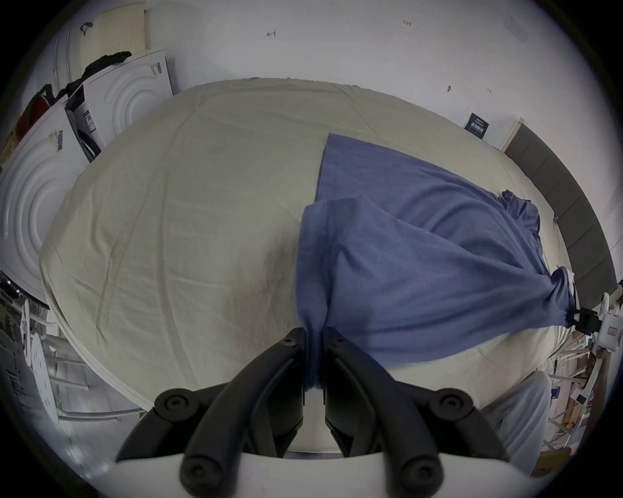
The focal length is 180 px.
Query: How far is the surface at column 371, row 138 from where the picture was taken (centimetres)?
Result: 30 centimetres
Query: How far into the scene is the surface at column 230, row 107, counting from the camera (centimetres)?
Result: 35 centimetres
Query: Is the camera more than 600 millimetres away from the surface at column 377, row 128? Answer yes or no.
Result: No
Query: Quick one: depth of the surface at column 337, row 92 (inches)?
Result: 19 inches
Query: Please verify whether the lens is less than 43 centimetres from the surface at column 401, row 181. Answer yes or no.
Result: Yes
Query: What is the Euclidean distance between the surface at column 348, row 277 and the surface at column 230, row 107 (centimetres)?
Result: 50 centimetres
